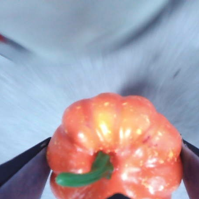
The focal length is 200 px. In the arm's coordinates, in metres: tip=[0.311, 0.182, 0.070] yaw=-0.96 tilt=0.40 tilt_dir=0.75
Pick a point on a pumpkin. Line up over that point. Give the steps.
Pumpkin: at (116, 153)
Where the gripper would land: (115, 142)
Gap right in the image ~ 0.003 m
Gap up in the image ~ 0.000 m
Image right, in the arm's axes = (cos(yaw), sin(yaw)) = (cos(-0.96), sin(-0.96)) = (0.574, -0.819)
Image up, in the arm's axes = (-sin(yaw), cos(yaw)) = (0.819, 0.574)
Move = gap right * image right + gap up * image up = 0.003 * (0.574, -0.819) + 0.000 * (0.819, 0.574) = (0.002, -0.002) m
New position = tip + move = (0.311, 0.182) + (0.002, -0.002) = (0.313, 0.180) m
Distance to move = sqrt(0.002**2 + (-0.002)**2) = 0.003 m
Lined up before the move (within 0.02 m)? 0.003 < 0.02, so yes
